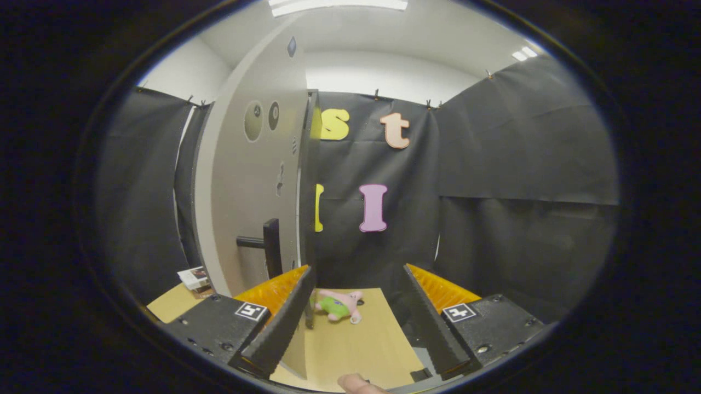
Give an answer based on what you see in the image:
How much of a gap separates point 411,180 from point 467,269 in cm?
66.4

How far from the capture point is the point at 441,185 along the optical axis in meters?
1.010

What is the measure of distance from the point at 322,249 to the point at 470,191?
2.899 ft

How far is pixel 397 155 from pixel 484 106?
61.4 centimetres

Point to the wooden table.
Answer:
[355,344]

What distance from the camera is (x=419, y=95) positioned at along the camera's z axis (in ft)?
3.342

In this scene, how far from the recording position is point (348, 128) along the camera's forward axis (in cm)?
98.3

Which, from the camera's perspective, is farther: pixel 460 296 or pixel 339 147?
pixel 339 147

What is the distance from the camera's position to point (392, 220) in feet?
3.381

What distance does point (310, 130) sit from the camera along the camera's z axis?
0.412 meters

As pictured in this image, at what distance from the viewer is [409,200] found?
1.029 m

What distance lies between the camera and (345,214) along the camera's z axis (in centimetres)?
100.9

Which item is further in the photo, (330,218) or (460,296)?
(330,218)

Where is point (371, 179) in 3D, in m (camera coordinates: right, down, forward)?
(0.089, -0.163, 1.007)

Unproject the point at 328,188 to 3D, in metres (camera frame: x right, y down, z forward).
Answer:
(-0.151, -0.101, 0.995)

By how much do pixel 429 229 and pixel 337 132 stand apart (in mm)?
883

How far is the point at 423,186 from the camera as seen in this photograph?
3.367 ft

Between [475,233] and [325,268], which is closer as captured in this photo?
[475,233]
